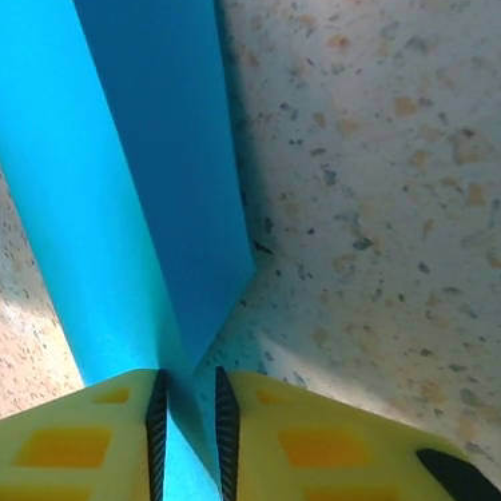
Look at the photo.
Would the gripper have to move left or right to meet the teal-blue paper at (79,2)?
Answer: left
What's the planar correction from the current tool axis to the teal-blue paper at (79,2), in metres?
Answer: 0.016 m to the left, 0.065 m up
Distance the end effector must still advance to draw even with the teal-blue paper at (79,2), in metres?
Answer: 0.007 m
